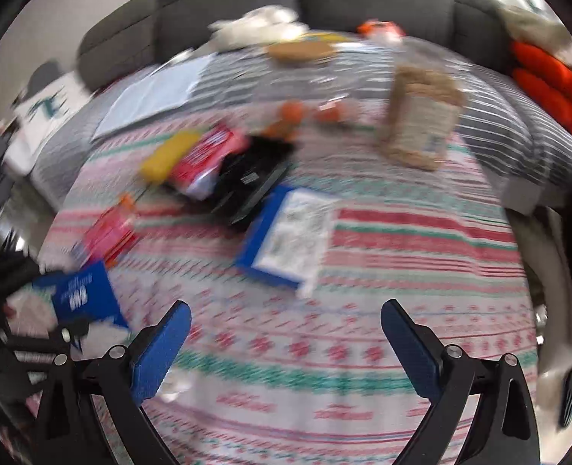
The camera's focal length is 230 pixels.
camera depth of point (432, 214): 20 centimeters
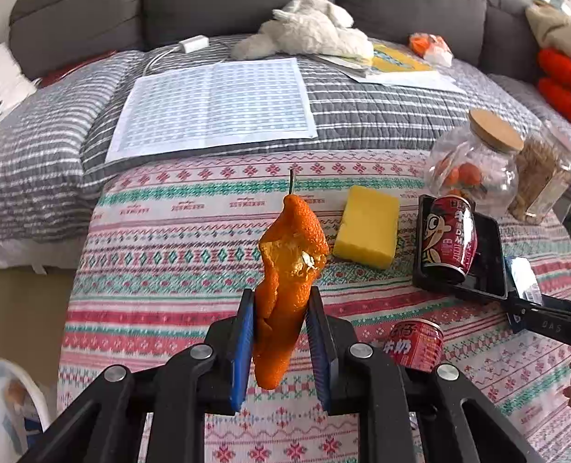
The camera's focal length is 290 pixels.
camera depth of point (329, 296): 26 centimeters
